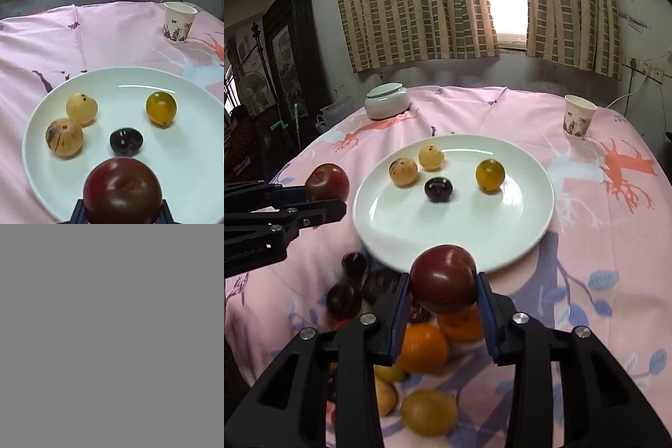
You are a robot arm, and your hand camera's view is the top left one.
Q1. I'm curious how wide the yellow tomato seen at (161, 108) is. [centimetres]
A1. roughly 3.9 cm

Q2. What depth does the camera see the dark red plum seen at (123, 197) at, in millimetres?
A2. roughly 98 mm

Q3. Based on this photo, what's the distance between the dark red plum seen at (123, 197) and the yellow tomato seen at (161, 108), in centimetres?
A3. roughly 19.6 cm

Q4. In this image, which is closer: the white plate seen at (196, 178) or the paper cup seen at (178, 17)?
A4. the white plate

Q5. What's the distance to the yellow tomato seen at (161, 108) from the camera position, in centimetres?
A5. roughly 27.6 cm

